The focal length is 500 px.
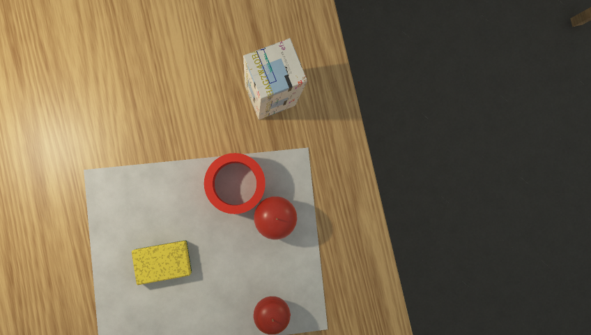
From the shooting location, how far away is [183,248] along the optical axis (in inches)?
34.20

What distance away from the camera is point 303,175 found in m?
0.920

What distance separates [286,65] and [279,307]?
40.6cm

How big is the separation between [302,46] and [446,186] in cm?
117.3

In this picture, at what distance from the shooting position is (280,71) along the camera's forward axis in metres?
0.720

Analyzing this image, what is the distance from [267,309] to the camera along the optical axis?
84.7 centimetres

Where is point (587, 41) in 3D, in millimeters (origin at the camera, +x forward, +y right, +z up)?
(2001, 1170, 503)

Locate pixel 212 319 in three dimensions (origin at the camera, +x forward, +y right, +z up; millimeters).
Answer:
(892, -148, -272)

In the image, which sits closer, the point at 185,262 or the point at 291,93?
the point at 291,93

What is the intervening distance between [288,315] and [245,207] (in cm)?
19.9

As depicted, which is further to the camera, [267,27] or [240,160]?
[267,27]

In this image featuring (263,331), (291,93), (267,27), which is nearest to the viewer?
(291,93)

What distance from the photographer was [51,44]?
894 mm

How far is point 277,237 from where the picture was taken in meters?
0.857

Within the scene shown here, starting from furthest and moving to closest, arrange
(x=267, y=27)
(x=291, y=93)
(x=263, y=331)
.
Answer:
1. (x=267, y=27)
2. (x=263, y=331)
3. (x=291, y=93)

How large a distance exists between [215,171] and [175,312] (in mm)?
262

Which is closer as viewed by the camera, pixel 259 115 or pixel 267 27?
pixel 259 115

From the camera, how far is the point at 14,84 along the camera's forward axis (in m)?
0.885

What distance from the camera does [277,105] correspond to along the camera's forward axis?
83.1cm

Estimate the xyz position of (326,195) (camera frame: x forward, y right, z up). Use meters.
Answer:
(0.924, 0.057, -0.051)

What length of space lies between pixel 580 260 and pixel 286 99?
5.474 ft

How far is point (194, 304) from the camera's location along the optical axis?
0.890 meters

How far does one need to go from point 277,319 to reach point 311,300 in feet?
0.298
